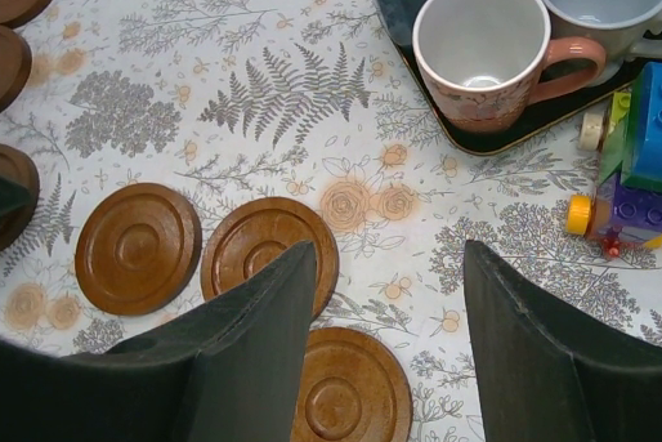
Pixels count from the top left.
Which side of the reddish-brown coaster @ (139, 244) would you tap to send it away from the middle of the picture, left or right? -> right
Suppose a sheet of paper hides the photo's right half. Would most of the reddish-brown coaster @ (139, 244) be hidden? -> no
